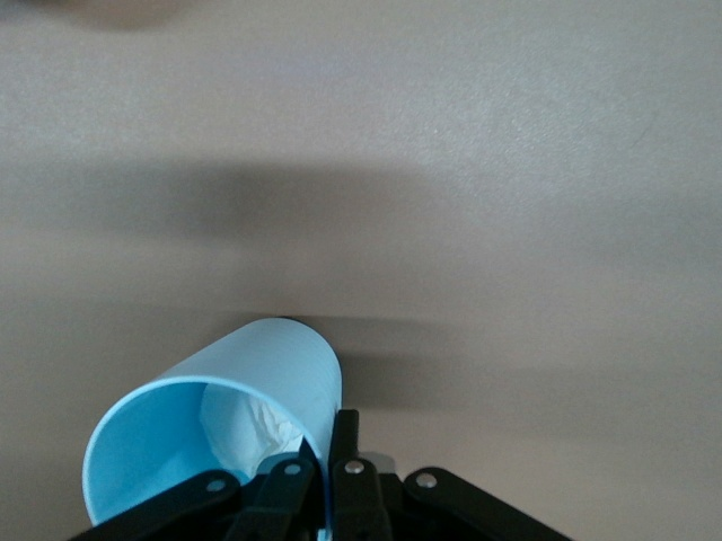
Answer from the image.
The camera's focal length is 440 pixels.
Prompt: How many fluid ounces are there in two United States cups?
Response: 16 fluid ounces.

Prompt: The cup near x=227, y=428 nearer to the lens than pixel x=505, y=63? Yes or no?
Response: No

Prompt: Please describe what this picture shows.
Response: A black gripper is positioned at the rim of a light blue cup with crumpled white material inside, against a plain greyish surface with soft shadows.

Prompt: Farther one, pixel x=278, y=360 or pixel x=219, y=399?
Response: Pixel x=219, y=399

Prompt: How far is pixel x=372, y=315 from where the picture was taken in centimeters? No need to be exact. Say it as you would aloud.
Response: Twenty centimetres

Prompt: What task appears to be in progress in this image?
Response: Grasping a cup with a gripper.

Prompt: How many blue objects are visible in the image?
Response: There is one blue object.

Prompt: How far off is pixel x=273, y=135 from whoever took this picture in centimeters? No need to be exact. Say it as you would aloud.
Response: Eighteen centimetres

